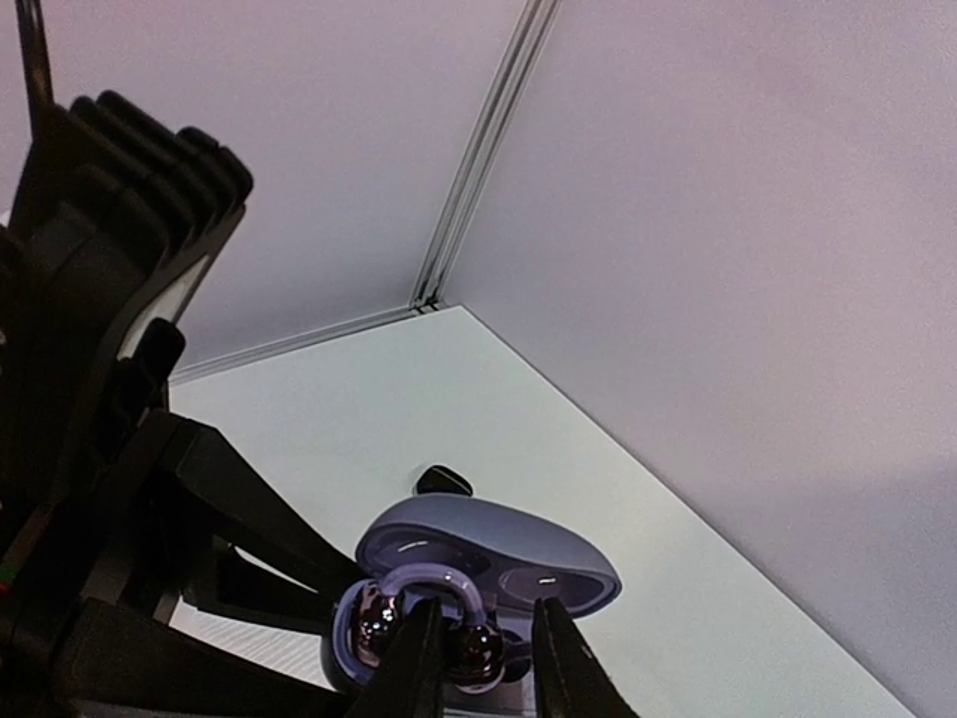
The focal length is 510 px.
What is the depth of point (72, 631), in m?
0.06
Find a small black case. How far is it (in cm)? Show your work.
Position in the image: (443, 480)
Edge pixels: (418, 479), (467, 481)
Apparent span = sqrt((467 - 418)^2 + (481 - 479)^2) = 49 px
Actual span: about 5.0 cm
Depth = focal length * actual span / apparent span = 510 * 5.0 / 49 = 52.0 cm
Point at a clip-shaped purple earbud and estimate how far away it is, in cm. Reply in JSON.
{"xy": [426, 575], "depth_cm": 9.6}
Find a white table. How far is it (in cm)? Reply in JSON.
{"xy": [374, 419], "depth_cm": 54.9}
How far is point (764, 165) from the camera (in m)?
0.46
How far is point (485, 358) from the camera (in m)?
0.71
